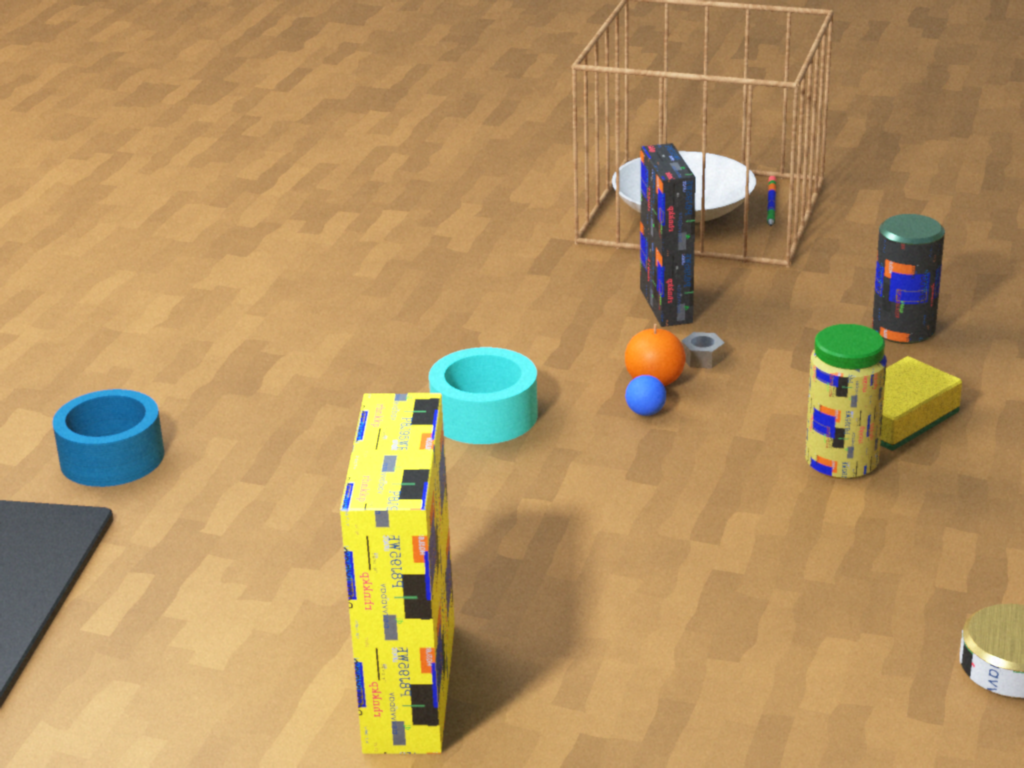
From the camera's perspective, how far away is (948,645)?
1.558 m

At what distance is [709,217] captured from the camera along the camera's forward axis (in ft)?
7.281

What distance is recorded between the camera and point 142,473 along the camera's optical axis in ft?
5.941

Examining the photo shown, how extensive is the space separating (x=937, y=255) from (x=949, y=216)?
324 mm

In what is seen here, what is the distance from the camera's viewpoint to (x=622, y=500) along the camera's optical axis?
175.4cm

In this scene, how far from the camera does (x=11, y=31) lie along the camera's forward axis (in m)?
2.902

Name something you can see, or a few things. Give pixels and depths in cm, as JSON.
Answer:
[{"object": "nut", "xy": [703, 350], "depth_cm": 194.9}, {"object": "ball", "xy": [645, 395], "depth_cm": 185.6}]

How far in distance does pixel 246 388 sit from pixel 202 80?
88.3 centimetres

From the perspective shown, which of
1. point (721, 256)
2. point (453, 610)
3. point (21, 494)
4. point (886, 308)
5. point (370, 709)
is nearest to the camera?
point (370, 709)

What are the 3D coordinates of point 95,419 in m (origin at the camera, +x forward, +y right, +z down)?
(1.860, -0.405, 0.035)

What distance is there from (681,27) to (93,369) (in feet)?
3.927

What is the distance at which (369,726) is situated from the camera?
1.451m

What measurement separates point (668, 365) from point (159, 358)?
53.9cm

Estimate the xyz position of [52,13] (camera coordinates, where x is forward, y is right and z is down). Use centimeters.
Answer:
(296.8, -71.4, -57.5)

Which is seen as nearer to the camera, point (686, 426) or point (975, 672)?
point (975, 672)

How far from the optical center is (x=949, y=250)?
217.3 centimetres

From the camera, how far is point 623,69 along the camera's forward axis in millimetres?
2089

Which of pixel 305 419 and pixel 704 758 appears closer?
pixel 704 758
